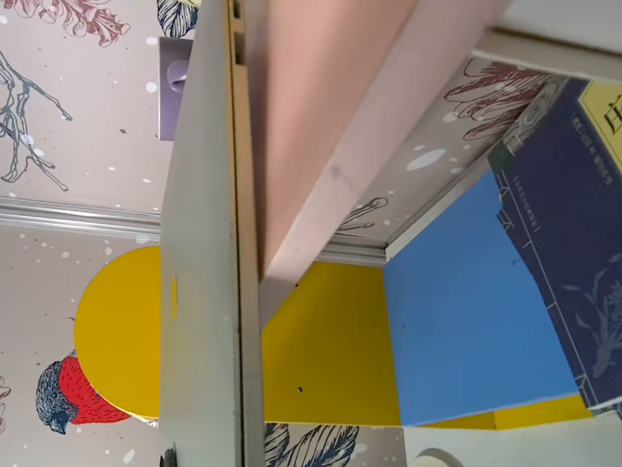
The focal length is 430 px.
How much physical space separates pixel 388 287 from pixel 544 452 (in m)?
0.246

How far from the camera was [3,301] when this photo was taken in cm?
70.5

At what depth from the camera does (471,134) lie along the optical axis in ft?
2.337

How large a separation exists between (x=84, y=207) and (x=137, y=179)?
0.142m

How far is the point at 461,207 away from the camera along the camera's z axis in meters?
0.489

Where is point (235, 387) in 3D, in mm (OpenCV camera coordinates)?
(-22, 41, 119)

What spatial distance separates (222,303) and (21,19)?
1.737 ft

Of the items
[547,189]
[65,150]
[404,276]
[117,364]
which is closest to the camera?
[547,189]

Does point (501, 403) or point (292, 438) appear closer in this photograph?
point (501, 403)

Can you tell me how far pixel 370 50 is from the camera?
7.9cm

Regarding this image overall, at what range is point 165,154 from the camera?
0.697 meters

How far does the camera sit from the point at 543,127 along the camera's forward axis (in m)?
0.365

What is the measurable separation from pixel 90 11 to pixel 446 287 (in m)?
0.490

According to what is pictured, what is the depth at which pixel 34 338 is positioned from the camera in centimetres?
70.1

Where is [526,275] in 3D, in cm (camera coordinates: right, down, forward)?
(17.5, 3.6, 39.8)

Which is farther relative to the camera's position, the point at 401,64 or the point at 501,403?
the point at 501,403

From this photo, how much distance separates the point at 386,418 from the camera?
21.21 inches

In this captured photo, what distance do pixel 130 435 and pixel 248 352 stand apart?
2.358 ft

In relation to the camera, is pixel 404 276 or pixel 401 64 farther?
pixel 404 276

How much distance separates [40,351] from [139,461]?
0.845ft

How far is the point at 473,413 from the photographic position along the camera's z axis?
434mm

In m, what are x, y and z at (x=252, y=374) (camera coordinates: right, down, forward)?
(-0.017, 0.038, 0.120)

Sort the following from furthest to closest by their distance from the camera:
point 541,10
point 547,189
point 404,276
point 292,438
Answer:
point 292,438 > point 404,276 > point 547,189 > point 541,10
